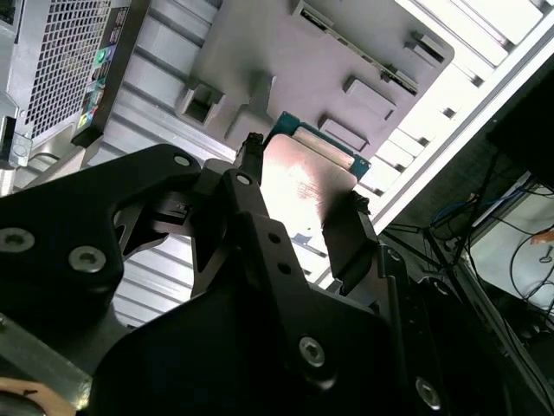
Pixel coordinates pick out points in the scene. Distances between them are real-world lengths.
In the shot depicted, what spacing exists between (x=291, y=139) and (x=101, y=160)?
13.81 inches

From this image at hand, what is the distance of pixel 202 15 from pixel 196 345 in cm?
34.2

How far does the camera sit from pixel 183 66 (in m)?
0.353

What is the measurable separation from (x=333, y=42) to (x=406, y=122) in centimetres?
12.1

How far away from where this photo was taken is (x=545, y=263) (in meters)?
1.404

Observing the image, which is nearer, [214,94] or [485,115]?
[214,94]

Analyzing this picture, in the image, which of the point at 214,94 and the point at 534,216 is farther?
the point at 534,216

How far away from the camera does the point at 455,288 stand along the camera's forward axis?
1.098 meters

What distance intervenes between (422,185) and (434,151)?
0.149ft

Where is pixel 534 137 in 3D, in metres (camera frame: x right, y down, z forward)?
(0.854, -0.227, 1.119)

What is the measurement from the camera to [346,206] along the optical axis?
0.492ft

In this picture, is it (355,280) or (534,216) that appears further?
(534,216)

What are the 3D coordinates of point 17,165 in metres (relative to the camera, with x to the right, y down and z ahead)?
(-0.185, -0.030, 0.243)

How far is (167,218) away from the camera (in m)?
0.104

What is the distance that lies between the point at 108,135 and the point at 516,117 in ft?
4.318

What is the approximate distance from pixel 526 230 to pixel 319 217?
149.3cm

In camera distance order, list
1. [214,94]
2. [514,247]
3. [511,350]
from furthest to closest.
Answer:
[514,247] > [511,350] > [214,94]

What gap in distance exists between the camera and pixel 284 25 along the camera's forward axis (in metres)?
0.326

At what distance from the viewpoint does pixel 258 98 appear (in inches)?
11.31

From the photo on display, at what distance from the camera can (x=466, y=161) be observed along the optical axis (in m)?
1.313

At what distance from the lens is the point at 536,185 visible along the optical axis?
1.183 m

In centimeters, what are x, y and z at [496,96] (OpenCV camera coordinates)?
(23.7, -11.8, 36.4)

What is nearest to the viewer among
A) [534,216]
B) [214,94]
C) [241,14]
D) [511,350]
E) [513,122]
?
[241,14]
